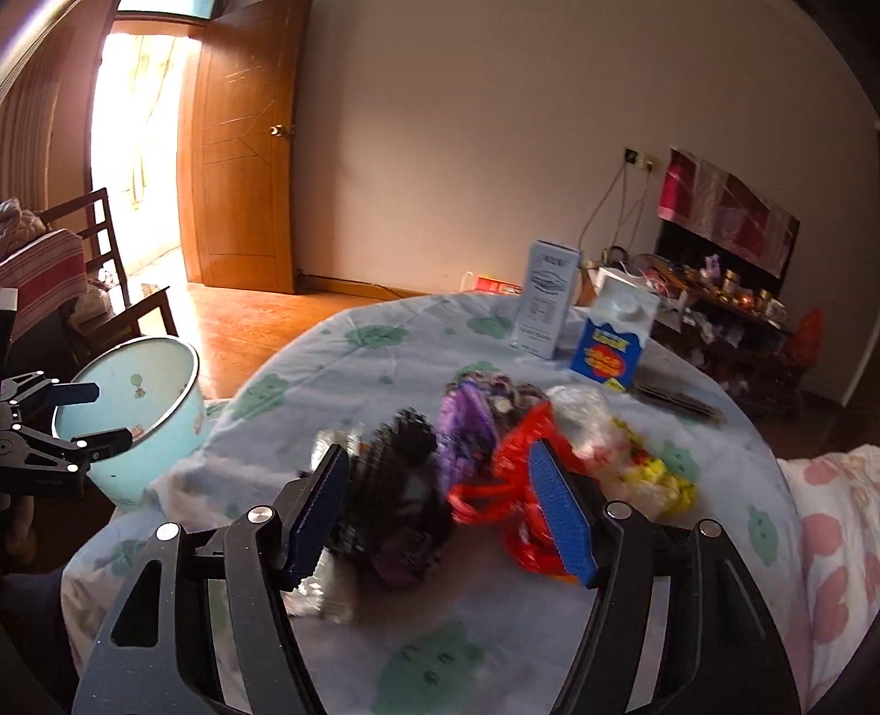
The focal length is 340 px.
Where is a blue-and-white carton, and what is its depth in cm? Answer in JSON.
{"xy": [612, 344], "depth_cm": 33.2}
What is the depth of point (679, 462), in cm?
24.8
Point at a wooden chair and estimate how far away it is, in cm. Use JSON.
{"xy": [147, 310], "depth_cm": 81.1}
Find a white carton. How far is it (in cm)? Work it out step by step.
Position in the image: (546, 296)
Edges: (520, 294), (571, 305)
Span in pixels = √((571 - 520)² + (305 - 294)²) = 52 px
Physical span ≈ 5.7 cm
Depth = focal length × physical span / span in pixels = 340 × 5.7 / 52 = 37.3 cm
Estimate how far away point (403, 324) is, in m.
0.402
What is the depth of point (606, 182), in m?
1.326
